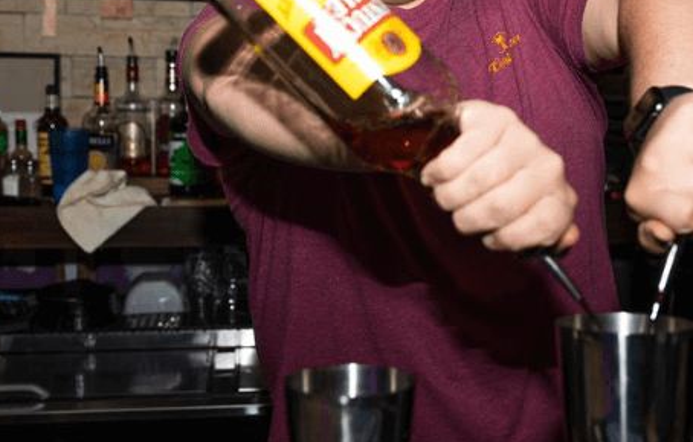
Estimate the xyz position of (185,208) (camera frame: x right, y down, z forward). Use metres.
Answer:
(-0.38, -0.03, 2.51)

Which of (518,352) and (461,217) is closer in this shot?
(461,217)

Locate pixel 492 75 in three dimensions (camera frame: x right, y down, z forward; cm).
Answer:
(19, -19, 134)

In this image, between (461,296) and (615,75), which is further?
(615,75)

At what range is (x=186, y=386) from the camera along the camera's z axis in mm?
2265

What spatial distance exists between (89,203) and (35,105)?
1.69 ft

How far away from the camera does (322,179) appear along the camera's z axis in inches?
54.7

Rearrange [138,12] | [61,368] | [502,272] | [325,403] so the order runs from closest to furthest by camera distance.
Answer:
[325,403]
[502,272]
[61,368]
[138,12]

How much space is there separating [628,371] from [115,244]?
6.45 ft

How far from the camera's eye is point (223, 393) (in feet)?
7.24

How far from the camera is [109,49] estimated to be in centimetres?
285

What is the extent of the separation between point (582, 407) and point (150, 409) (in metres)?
1.58

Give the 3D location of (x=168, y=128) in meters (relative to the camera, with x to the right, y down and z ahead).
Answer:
(-0.46, -0.24, 2.74)

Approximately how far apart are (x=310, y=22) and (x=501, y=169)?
0.18 m

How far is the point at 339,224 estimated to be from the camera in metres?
1.39

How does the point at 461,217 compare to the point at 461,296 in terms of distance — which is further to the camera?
the point at 461,296

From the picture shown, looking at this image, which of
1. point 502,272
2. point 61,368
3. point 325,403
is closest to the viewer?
point 325,403

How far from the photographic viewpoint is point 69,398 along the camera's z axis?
7.23ft

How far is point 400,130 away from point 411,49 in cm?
14

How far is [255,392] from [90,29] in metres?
1.18

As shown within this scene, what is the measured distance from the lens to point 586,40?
4.33ft

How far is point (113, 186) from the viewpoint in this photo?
8.24 feet

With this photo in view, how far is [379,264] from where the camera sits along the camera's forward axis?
1.39 meters
